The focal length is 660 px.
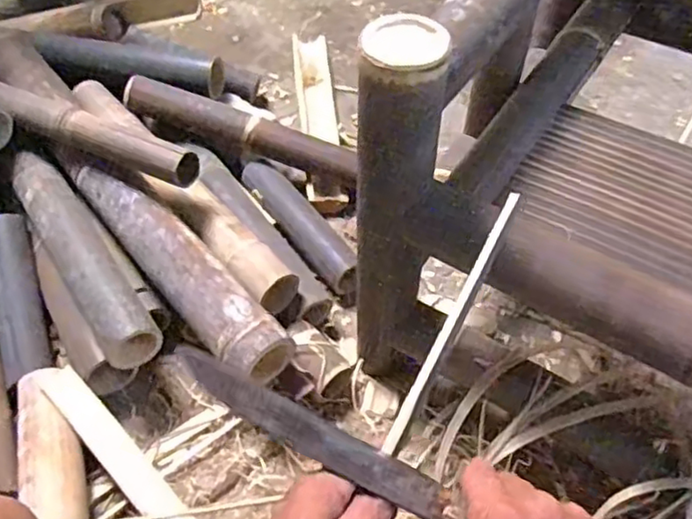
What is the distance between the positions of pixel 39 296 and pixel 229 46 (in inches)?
27.18

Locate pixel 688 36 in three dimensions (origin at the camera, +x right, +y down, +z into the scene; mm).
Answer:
(432, -282, 831)

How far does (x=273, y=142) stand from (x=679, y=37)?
0.599m

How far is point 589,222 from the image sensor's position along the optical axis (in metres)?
0.617

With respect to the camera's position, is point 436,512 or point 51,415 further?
point 51,415

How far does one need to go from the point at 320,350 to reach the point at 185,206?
294 mm

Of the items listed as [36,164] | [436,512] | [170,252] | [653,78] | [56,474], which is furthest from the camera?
[653,78]

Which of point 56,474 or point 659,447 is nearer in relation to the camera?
point 659,447

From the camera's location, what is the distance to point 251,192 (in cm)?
103.5

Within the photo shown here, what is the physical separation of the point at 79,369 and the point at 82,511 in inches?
6.81

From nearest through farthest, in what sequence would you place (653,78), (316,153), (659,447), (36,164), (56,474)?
(659,447) < (56,474) < (36,164) < (316,153) < (653,78)

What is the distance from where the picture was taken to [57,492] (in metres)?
0.716

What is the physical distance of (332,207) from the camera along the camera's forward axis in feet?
3.465

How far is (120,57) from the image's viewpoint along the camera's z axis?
1.126 metres

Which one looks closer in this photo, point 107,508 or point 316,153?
point 107,508

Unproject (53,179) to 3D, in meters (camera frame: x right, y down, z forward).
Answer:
(-0.404, -0.111, 0.905)

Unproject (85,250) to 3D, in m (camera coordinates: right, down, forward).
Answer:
(-0.329, -0.012, 0.828)

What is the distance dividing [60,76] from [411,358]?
747 millimetres

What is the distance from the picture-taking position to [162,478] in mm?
794

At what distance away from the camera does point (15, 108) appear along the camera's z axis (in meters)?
0.923

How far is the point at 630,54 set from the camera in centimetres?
133.1

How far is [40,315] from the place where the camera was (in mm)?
898

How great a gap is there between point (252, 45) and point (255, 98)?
0.165 m
